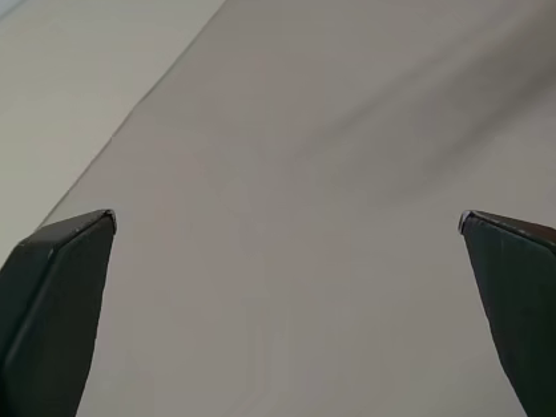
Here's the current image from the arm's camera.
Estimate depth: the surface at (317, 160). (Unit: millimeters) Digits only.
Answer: 393
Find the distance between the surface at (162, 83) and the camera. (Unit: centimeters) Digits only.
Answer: 54.2
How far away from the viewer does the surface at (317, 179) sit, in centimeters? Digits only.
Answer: 37.5
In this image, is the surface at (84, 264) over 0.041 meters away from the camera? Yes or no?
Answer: Yes
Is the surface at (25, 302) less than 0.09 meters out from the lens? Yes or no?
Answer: Yes
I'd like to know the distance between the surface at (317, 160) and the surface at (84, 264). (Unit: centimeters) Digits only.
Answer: 32.0
